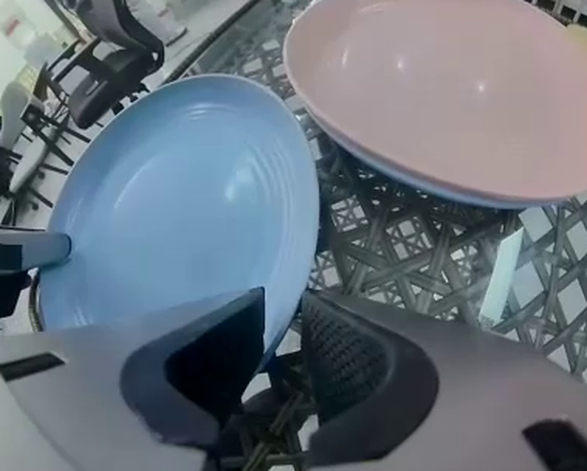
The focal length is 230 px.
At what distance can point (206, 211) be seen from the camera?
0.14 metres

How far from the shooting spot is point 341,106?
142 millimetres

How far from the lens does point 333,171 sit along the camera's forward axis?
159 millimetres

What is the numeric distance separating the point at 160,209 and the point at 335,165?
13.0cm

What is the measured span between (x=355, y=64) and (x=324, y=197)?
11.8 cm

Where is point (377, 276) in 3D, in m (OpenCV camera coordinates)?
(0.050, 0.026, 0.139)

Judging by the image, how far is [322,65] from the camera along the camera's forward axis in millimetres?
150

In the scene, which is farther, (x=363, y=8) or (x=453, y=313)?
(x=363, y=8)

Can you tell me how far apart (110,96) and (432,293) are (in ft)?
3.97

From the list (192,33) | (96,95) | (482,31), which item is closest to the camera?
(482,31)

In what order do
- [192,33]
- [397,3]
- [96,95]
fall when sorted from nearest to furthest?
1. [397,3]
2. [96,95]
3. [192,33]

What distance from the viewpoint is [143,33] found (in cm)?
68.3

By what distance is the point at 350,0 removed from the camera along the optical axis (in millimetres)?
145

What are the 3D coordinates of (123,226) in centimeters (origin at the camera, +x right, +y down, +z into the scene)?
(-13.1, -0.1, 15.8)

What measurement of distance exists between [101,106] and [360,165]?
1134 millimetres

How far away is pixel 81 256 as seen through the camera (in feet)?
0.51

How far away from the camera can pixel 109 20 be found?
1.902ft

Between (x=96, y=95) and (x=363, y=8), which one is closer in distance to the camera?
(x=363, y=8)

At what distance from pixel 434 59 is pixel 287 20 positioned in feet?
0.66

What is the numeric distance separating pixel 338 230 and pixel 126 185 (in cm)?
16.9

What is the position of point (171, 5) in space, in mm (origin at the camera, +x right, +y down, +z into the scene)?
(-1303, -2300, 1483)

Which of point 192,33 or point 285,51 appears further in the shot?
point 192,33

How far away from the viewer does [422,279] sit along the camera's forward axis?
0.13m
